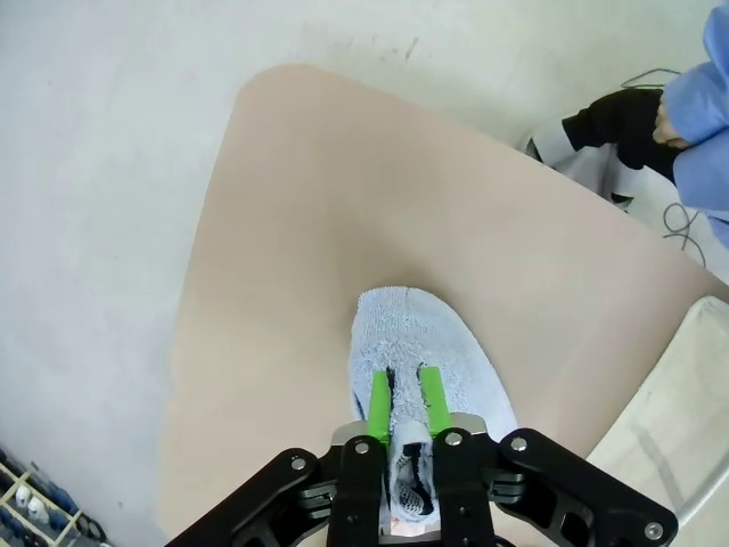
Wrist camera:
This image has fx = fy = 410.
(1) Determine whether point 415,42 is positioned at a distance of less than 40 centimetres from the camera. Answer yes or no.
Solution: No
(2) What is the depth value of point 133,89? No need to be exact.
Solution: ~111 centimetres
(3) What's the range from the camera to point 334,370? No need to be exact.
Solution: ~33 centimetres
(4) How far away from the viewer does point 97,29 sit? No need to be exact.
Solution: ~104 centimetres
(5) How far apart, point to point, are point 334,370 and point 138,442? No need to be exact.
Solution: ~179 centimetres
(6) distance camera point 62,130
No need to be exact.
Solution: ~117 centimetres
